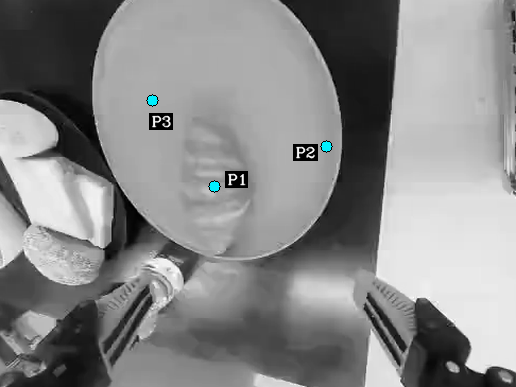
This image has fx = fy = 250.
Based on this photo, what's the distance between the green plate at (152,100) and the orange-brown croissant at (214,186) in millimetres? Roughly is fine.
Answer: It's about 108 mm.
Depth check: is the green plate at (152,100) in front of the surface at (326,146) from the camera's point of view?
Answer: no
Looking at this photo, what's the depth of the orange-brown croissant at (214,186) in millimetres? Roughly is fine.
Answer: 229 mm.
